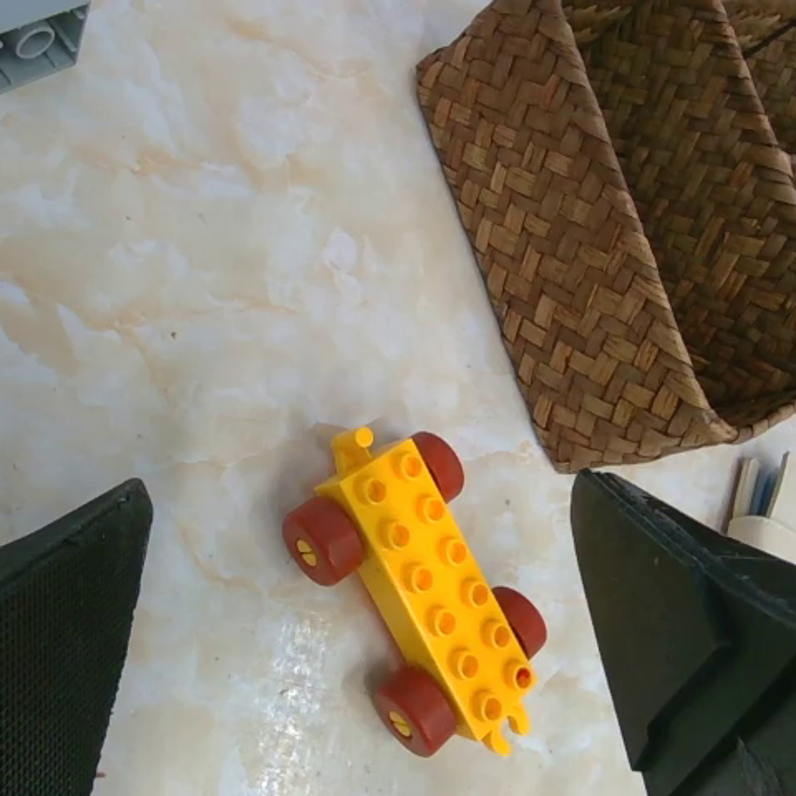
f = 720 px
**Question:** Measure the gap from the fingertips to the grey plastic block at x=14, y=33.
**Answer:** 6.7 inches

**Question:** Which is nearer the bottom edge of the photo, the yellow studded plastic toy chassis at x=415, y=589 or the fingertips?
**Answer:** the yellow studded plastic toy chassis at x=415, y=589

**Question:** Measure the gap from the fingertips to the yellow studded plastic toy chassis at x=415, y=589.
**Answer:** 3.4 inches

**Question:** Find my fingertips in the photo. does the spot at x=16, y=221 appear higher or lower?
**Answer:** higher

